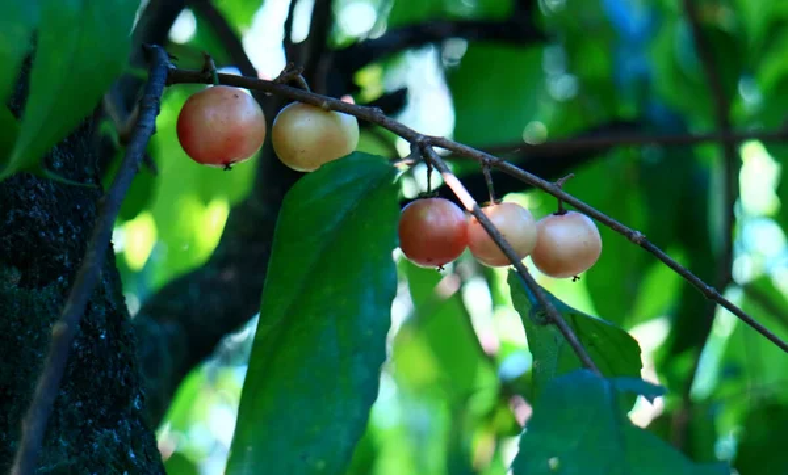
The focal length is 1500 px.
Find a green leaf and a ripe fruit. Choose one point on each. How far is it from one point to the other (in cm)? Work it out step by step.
Green leaf: pixel (557, 348), depth ≈ 21.9 cm
Ripe fruit: pixel (221, 126), depth ≈ 22.2 cm
Offset in the image plane ≈ 5.9 cm
Depth offset = 22.2 − 21.9 = 0.3 cm
Straight-line distance = √(offset in the image plane² + depth offset²) = √(5.9² + 0.3²) = 5.9 cm
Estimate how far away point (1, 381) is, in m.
0.212
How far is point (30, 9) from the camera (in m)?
0.173
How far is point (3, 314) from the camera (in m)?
0.215
